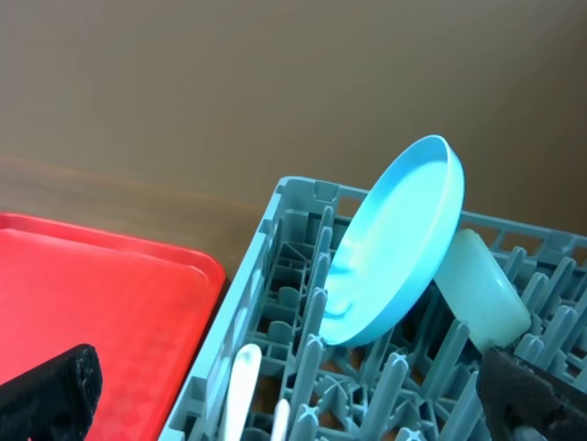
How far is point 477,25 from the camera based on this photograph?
19.81 inches

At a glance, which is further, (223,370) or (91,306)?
(91,306)

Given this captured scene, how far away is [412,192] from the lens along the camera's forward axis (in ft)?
1.124

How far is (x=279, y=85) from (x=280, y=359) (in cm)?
37.5

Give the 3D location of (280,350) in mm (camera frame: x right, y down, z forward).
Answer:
(-11, 111, 338)

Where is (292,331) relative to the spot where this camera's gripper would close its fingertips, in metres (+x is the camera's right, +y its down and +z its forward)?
(0.001, 0.063, 0.254)

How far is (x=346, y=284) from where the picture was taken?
0.384 meters

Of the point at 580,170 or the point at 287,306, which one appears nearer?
the point at 287,306

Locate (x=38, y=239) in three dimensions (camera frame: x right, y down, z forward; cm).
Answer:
(-28.3, 2.1, 43.4)

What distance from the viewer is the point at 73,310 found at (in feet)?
1.152

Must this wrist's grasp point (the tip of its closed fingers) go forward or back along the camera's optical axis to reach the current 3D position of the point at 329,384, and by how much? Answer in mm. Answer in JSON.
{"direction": "forward", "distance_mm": 203}

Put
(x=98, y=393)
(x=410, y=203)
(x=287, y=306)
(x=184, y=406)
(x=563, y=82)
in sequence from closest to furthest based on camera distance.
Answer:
(x=98, y=393) < (x=184, y=406) < (x=410, y=203) < (x=287, y=306) < (x=563, y=82)

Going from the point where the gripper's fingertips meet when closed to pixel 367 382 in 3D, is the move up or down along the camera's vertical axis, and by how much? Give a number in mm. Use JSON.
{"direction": "down", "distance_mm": 95}

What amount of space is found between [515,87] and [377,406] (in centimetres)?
47.0

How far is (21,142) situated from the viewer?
622mm

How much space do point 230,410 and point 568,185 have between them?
0.583 m

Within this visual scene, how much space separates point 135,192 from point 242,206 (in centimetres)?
16.1

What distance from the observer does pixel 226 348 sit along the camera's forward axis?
0.232 m

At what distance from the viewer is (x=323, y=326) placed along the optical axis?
1.152 feet

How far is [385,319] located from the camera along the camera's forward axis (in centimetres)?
24.8

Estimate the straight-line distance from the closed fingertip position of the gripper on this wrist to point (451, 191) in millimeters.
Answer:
191

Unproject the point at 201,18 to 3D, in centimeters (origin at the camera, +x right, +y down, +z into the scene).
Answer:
(-12.4, -27.0, 52.8)

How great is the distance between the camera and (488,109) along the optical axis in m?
0.544

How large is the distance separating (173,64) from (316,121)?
21.7 centimetres

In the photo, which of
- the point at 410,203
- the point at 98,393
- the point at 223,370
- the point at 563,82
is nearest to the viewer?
the point at 98,393

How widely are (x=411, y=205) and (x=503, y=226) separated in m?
0.199

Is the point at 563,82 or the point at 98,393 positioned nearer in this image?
the point at 98,393
